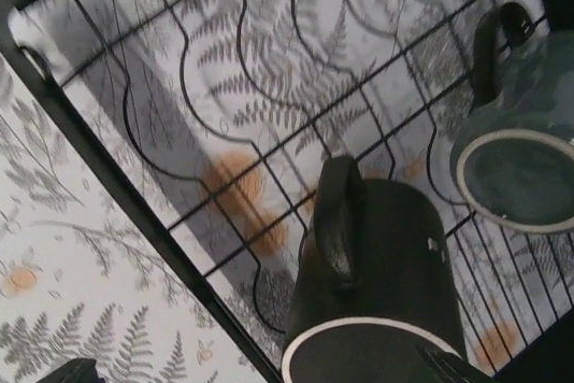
If this photo were mirrored by mistake, on which side of the black mug at pixel [373, 307] would the dark grey-green mug at pixel [550, 137] appear, left or right?
left
Would shifting the handle at pixel [341, 186] to the right, in the camera's view, reduce its clearance from the dark grey-green mug at pixel [550, 137]?
yes
